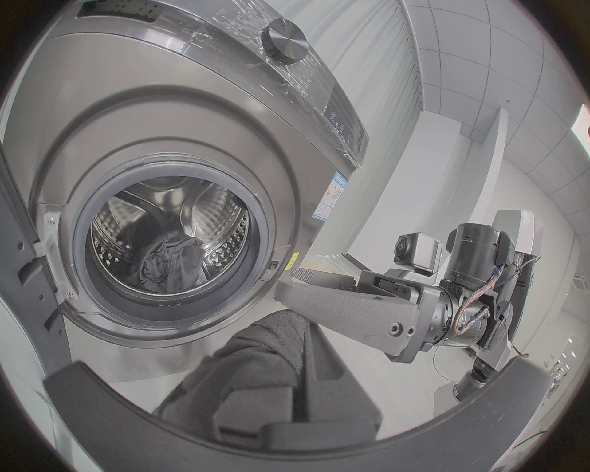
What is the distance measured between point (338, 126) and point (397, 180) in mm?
2367

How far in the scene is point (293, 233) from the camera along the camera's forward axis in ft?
1.13

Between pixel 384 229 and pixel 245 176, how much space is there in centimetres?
241.3

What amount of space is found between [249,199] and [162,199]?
346 millimetres

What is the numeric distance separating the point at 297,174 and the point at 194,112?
174mm

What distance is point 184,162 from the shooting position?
14.4 centimetres

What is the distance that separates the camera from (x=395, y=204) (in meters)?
2.07

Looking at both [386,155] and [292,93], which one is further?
[386,155]

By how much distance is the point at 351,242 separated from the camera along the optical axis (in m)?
2.38

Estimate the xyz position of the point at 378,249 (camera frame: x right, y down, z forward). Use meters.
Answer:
(1.263, 0.207, 2.237)

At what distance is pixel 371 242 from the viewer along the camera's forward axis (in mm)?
2285

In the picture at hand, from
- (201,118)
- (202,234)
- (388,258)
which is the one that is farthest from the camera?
(388,258)

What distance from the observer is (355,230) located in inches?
87.70

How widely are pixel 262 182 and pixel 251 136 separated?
71mm

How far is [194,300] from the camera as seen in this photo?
0.32 metres

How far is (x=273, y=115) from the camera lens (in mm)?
171

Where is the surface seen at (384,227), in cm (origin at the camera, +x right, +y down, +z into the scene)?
(133.4, -11.1, 217.0)

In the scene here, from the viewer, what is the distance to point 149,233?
371 millimetres

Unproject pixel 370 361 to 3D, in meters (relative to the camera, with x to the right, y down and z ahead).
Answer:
(0.471, 0.789, 0.775)

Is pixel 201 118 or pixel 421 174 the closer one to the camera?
pixel 201 118

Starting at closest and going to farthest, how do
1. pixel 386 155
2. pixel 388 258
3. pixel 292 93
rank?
pixel 292 93 < pixel 386 155 < pixel 388 258

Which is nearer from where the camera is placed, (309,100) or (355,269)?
(309,100)

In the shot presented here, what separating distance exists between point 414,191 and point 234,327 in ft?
8.44
